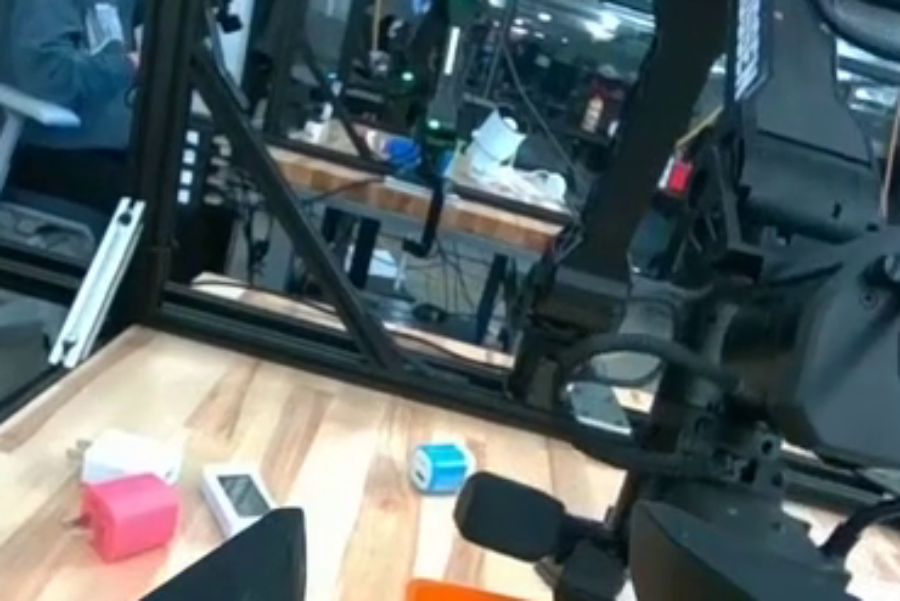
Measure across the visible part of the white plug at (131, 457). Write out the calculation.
Real size ≈ 5.6 cm
Endpoints: (81, 457), (181, 457)
Size in pixels = 181 - 81 = 100 px
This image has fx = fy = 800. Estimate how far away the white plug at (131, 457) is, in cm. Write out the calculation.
Depth = focal length × real size / size in pixels = 800 × 5.6 / 100 = 44.8 cm
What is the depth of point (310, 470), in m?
0.547
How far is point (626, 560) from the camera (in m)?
0.337
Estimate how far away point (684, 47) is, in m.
0.514
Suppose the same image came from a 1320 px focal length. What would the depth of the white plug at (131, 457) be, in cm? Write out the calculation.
Depth = focal length × real size / size in pixels = 1320 × 5.6 / 100 = 73.9 cm
